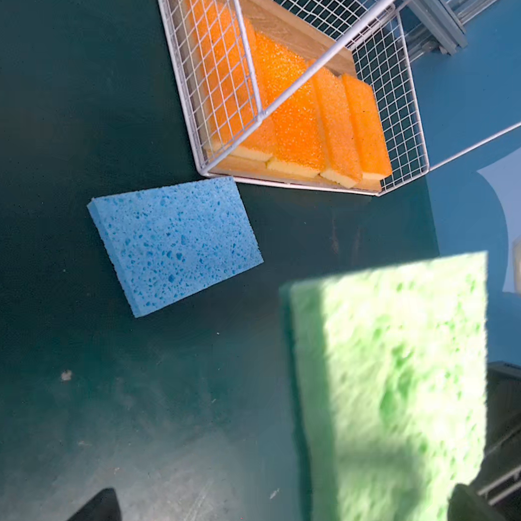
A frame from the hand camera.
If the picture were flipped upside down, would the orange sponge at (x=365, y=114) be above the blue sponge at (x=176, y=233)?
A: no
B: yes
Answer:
A
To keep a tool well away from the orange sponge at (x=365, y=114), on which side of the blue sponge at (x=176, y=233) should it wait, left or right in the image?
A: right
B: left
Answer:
B
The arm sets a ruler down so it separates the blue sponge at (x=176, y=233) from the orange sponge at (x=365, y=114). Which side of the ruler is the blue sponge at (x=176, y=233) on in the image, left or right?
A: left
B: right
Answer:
A
